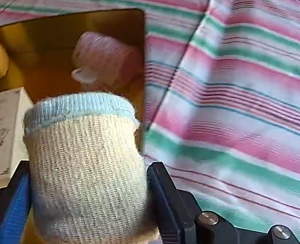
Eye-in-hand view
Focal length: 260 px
The distance between the lens and the rolled beige sock near column 83, row 166 is 9.8 cm.
Of the pair the point at column 296, row 2 and the point at column 280, row 43, the one farther out is the point at column 296, row 2.
Comparing how far the point at column 259, row 189 and the point at column 30, row 80 are from the camera, the nearer is the point at column 259, row 189.
A string stretched from the point at column 30, row 80 to the rolled beige sock near column 83, row 166 would measure 23.6 cm.
Along the camera's viewing axis, the point at column 232, row 46 is 29.7 cm out.
